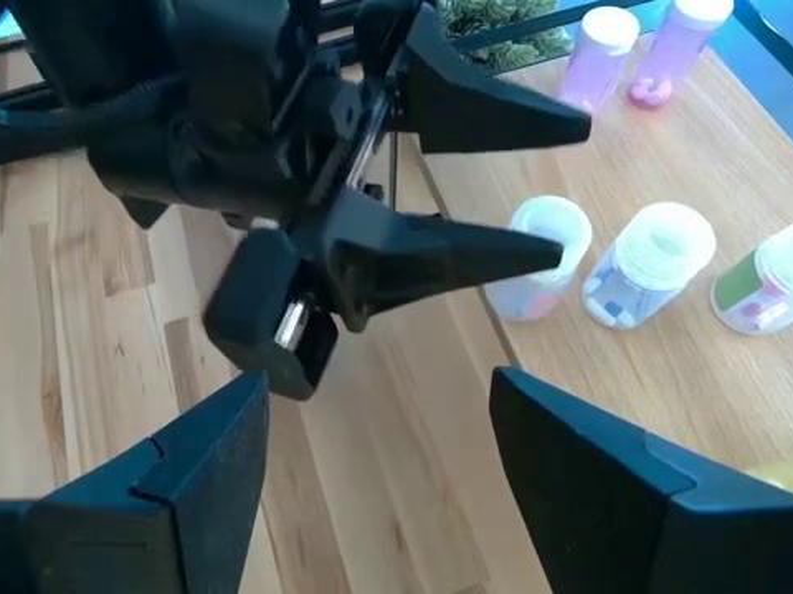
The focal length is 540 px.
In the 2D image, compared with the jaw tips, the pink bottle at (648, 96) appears higher.
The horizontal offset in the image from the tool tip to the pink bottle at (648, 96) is 168mm right.
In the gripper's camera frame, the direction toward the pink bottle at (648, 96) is up.
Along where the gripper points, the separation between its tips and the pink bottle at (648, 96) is 234mm.
